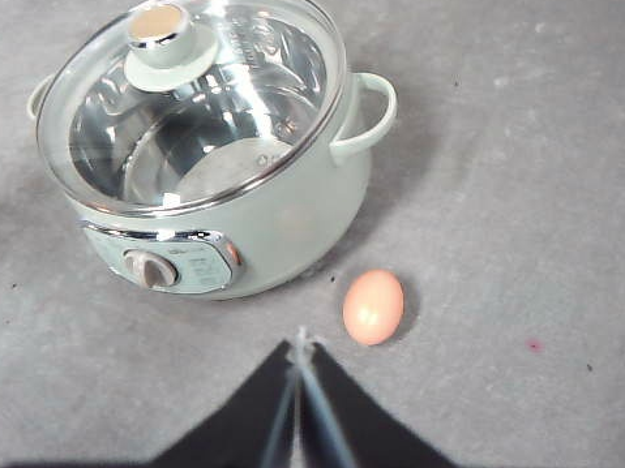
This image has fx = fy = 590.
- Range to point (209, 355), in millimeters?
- 460 mm
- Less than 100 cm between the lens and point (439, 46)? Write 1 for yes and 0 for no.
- 1
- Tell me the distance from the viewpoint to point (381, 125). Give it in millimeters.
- 397 mm
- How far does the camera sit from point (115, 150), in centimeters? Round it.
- 49 cm
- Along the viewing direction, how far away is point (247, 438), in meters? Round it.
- 0.09 m
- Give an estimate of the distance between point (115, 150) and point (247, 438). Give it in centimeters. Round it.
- 45 cm
